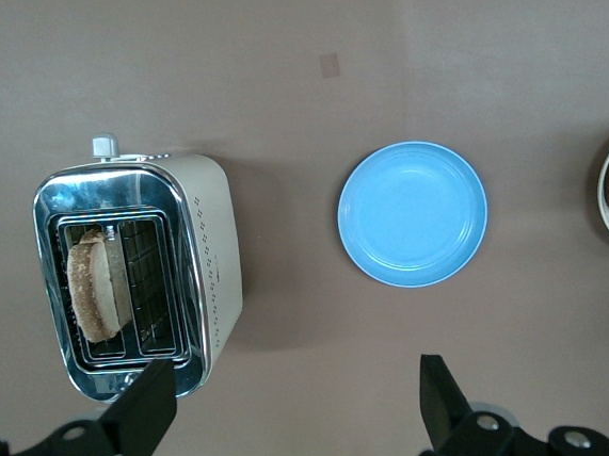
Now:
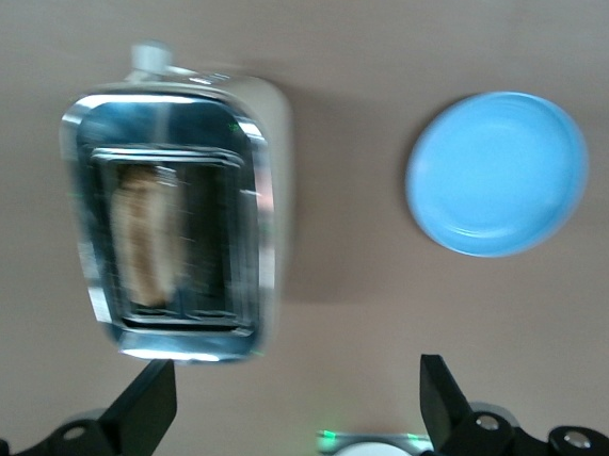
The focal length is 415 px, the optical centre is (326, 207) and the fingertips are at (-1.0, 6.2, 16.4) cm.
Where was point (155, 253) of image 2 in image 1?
[102, 295]
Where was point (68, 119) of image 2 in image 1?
[36, 199]
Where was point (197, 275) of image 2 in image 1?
[143, 318]
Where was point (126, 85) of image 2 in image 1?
[79, 166]
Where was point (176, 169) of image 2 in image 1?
[119, 226]
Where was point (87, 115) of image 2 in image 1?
[47, 191]
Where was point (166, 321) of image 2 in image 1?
[119, 362]
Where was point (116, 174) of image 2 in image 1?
[70, 234]
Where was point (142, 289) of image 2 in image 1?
[90, 326]
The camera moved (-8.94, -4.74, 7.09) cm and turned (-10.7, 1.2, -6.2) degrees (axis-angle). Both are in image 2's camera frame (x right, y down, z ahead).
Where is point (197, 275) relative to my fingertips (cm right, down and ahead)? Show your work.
In image 1: (143, 318)
Lens distortion: small
With the camera's turn undone = (143, 318) rotated by (10.7, -1.2, 6.2) degrees = (131, 219)
Shift in x = 131 - 197 = -66 px
Pixels from centre = 131 - 326 = -195 px
Depth = (focal length * move right - pixels from centre * move ahead) / shift = (415 * (-8.94) - (-195) * 7.09) / (-66) = (-3710.1 - (-1382.55)) / (-66) = -2327.55 / (-66) = 35.3 cm
Right of the camera = (x - centre x) * depth / focal length = (197 - 326) * 35.3 / 415 = -11.0 cm
Down from the camera = (y - centre y) * depth / focal length = (275 - 207) * 35.3 / 415 = 5.8 cm
From the fingertips = (right, down, depth) - fingertips = (-11.0, 5.8, 35.3) - (-1.0, 6.2, 16.4) = (-10.0, -0.4, 18.9) cm
If I closed now, would that point be between the fingertips? no
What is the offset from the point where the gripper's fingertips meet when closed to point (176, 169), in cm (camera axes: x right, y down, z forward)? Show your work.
In image 1: (119, 226)
Lens distortion: small
With the camera's turn undone = (119, 226) rotated by (10.7, -1.2, 6.2) degrees = (108, 124)
Shift in x = 108 - 176 = -68 px
Pixels from centre = 108 - 326 = -218 px
Depth = (focal length * move right - pixels from centre * move ahead) / shift = (415 * (-8.94) - (-218) * 7.09) / (-68) = (-3710.1 - (-1545.62)) / (-68) = -2164.48 / (-68) = 31.8 cm
Right of the camera = (x - centre x) * depth / focal length = (176 - 326) * 31.8 / 415 = -11.5 cm
Down from the camera = (y - centre y) * depth / focal length = (169 - 207) * 31.8 / 415 = -2.9 cm
From the fingertips = (right, down, depth) - fingertips = (-11.5, -2.9, 31.8) - (-1.0, 6.2, 16.4) = (-10.5, -9.1, 15.4) cm
If I closed now, would that point be between the fingertips? no
